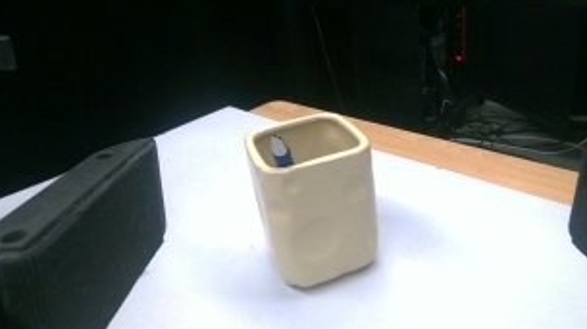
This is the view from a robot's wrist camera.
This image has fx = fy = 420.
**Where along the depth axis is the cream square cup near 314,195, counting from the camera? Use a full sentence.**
The estimated depth of the cream square cup near 314,195 from the camera is 28.3 cm.

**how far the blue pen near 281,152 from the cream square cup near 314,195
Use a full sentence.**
The segment joining the blue pen near 281,152 and the cream square cup near 314,195 has a length of 4.0 cm.

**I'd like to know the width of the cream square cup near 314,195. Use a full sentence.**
The cream square cup near 314,195 is roughly 8.0 cm across.

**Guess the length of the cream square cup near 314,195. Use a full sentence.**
Lengthwise, the cream square cup near 314,195 comes in at around 12.6 cm.

